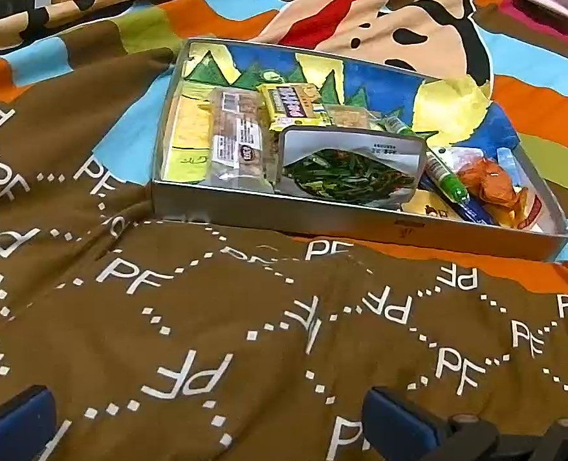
the point at (59, 275) ↔ the point at (215, 283) distance (centimeters): 8
the point at (323, 87) depth estimate (centimeters): 51
range the point at (482, 313) to the point at (440, 46) (centimeters): 42
the point at (391, 452) depth from viewpoint (centimeters): 12
